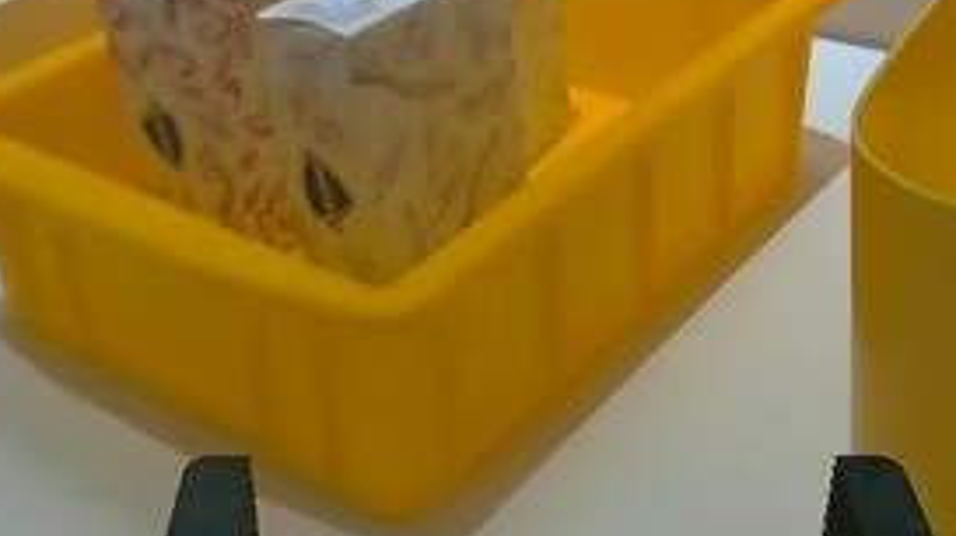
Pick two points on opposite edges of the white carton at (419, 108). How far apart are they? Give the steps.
Real size ≈ 6.9 cm
Opposite edges: (282, 142), (517, 85)
Size in the image = sqrt((517 - 282)^2 + (142 - 85)^2) = 242 px
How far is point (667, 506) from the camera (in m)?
0.347
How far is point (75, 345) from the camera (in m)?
0.401
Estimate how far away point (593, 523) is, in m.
0.344
